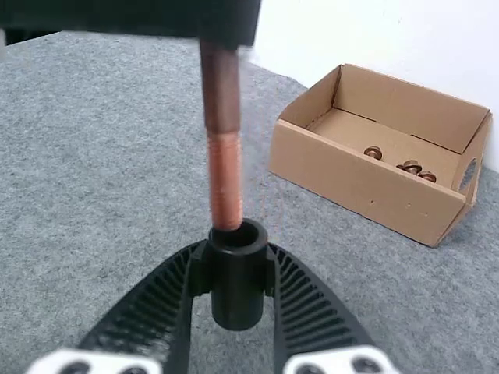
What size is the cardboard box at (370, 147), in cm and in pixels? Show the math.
Real size ≈ 19.7 cm
Edges: (278, 118), (477, 182)
Size in pixels = √((477 - 278)² + (182 - 118)²) = 209 px
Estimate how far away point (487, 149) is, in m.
0.440
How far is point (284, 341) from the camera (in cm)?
8.5
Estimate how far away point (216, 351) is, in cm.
25.2
